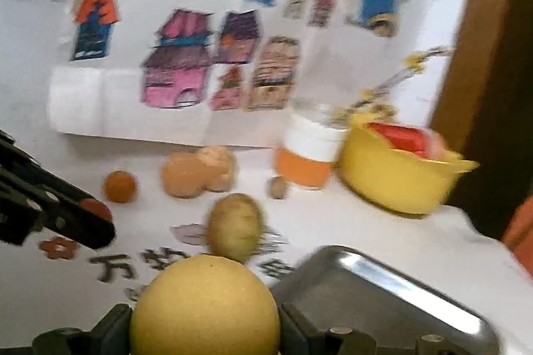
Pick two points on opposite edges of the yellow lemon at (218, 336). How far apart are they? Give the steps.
True span ≈ 4.5 cm
Endpoints: (133, 313), (277, 353)
Apparent span = √((277 − 133)² + (353 − 313)²) = 149 px
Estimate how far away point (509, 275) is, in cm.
46.8
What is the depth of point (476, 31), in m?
0.541
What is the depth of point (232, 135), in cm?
52.1
